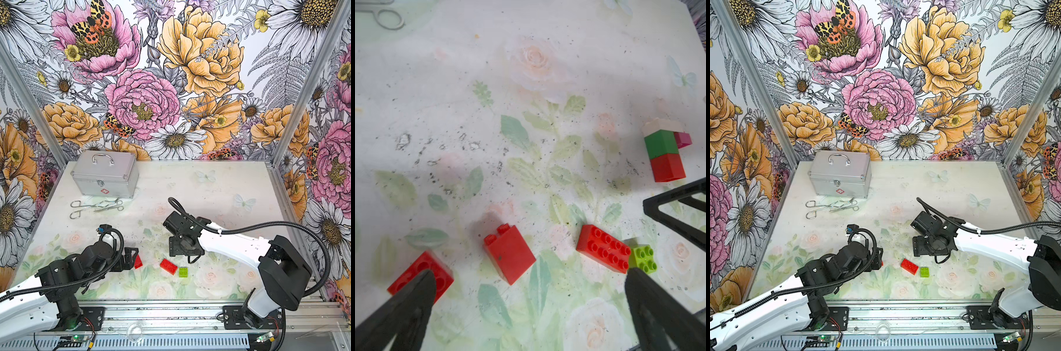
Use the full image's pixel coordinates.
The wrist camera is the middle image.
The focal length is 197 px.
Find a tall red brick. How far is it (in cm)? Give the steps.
Pixel: (508, 258)
Endpoints: (493, 263), (526, 243)
Apparent size = √((526 - 493)² + (263 - 243)²) = 39 px
Real size ≈ 3.4 cm
Distance from the camera = focal length · real size / apparent size = 197 · 3.4 / 39 = 17.2 cm
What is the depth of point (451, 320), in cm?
17.6
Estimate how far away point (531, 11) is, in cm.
32.8
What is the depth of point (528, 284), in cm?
21.0
